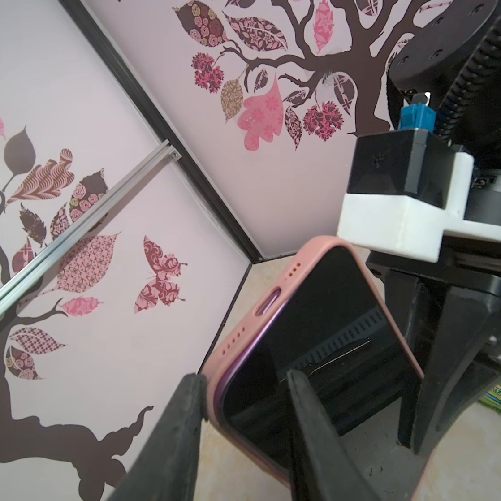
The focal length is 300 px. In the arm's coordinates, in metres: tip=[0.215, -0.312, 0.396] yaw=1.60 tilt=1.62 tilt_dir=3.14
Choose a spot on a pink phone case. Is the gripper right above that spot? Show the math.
Pink phone case: pixel (229, 354)
Spot straight below the gripper: (238, 393)
Error right in the image ~ 0.004 m
Error up in the image ~ 0.005 m
Image right, in the arm's axes = (cos(yaw), sin(yaw)) = (cos(1.60), sin(1.60)) = (-0.029, 1.000)
Image up, in the arm's axes = (-sin(yaw), cos(yaw)) = (-1.000, -0.029)
Move = error right * image right + error up * image up = 0.004 * (-0.029, 1.000) + 0.005 * (-1.000, -0.029) = (-0.005, 0.004) m
Target = tip + move = (0.215, -0.312) + (-0.005, 0.004) = (0.210, -0.308) m
Distance to move = sqrt((-0.005)**2 + 0.004**2) = 0.006 m
Lined up (within 0.02 m)? 0.006 < 0.02, so yes
